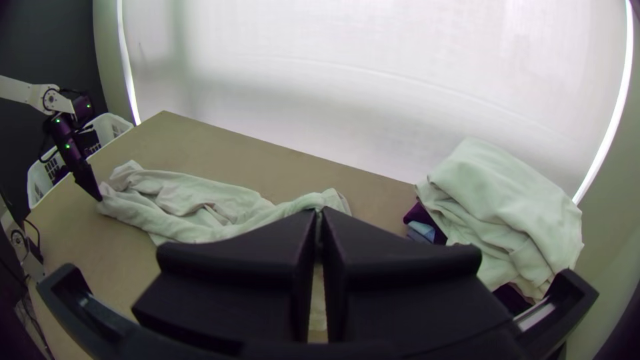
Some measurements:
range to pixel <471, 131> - 43.4 cm
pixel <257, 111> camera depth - 62.0 cm
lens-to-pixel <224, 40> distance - 53.6 cm
